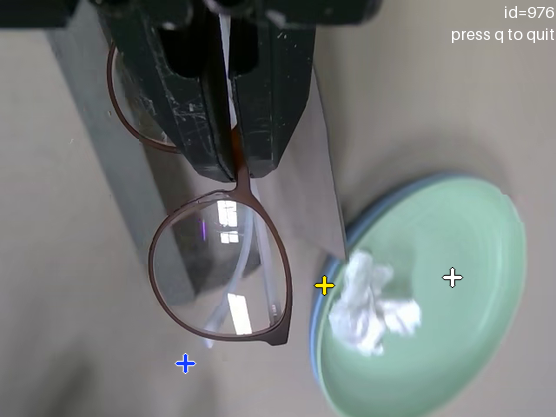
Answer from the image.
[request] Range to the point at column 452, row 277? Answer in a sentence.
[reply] Relative to the camera, the point at column 452, row 277 sits at a depth of 275 mm.
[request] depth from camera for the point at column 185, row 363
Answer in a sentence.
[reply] By my estimate, the point at column 185, row 363 is 208 mm from the camera.
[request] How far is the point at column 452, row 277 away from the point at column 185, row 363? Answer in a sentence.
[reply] As the crow flies, the point at column 452, row 277 to the point at column 185, row 363 is 212 mm.
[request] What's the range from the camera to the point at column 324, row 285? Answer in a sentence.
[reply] The camera depth at the point at column 324, row 285 is 206 mm.
